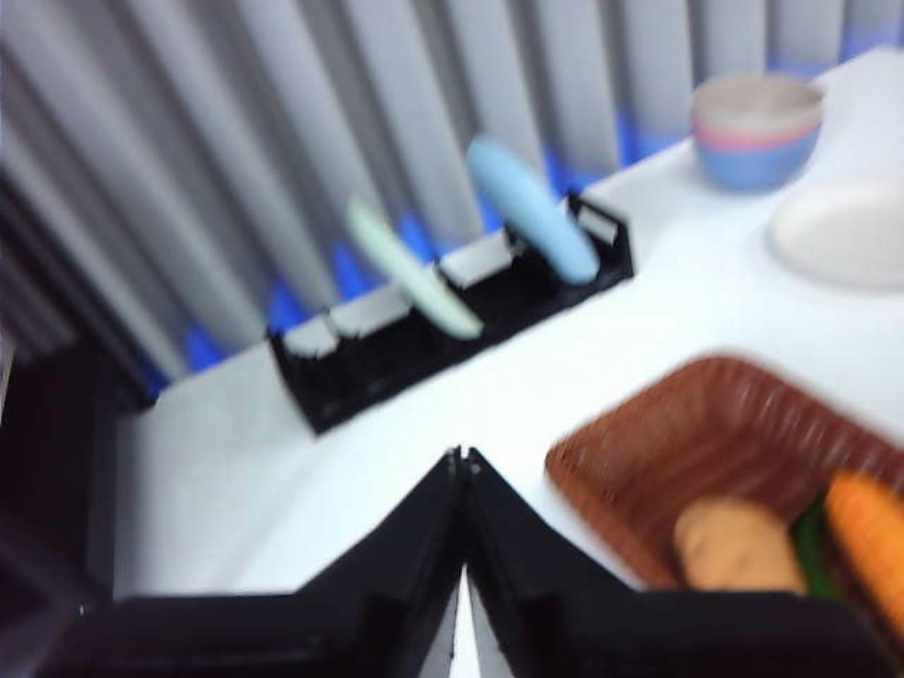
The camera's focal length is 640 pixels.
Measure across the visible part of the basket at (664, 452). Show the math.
Physical size: about 19.8 cm
Edge pixels: (579, 516), (839, 411)
Apparent size = sqrt((839 - 579)^2 + (516 - 411)^2) = 280 px
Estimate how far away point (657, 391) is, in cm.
51.1
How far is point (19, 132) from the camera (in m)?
0.633
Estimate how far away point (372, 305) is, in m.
0.848
